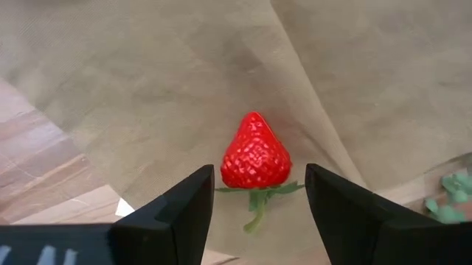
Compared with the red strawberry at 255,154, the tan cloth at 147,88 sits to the left in the photo.
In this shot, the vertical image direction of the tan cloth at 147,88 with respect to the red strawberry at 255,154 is up.
